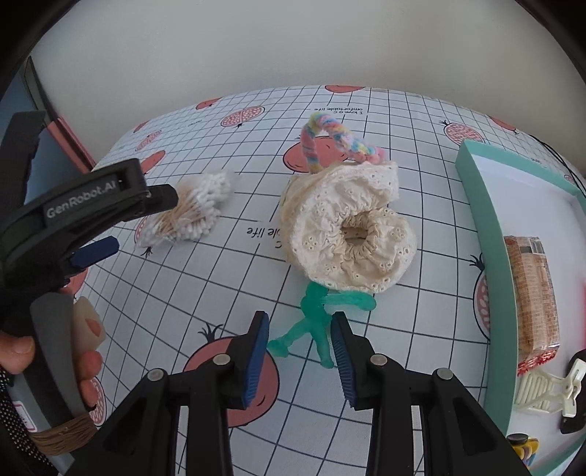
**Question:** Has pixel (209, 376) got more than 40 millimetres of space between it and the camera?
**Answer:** Yes.

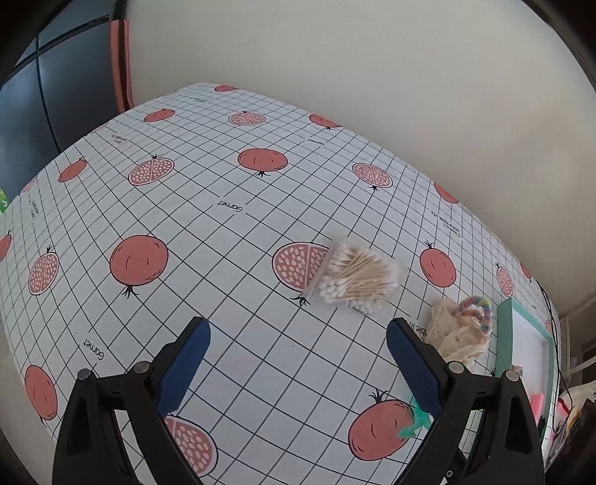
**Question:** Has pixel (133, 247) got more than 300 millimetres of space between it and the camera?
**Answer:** No.

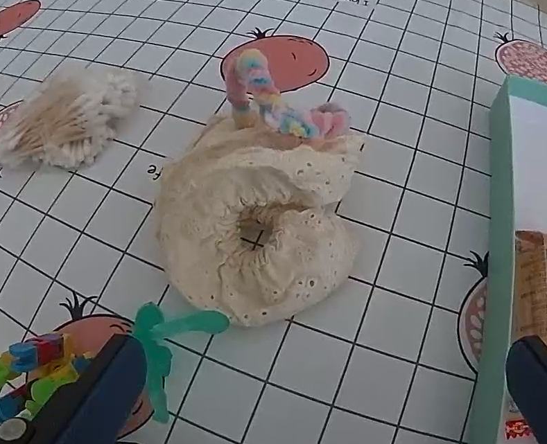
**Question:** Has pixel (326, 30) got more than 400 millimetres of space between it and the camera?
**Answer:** No.

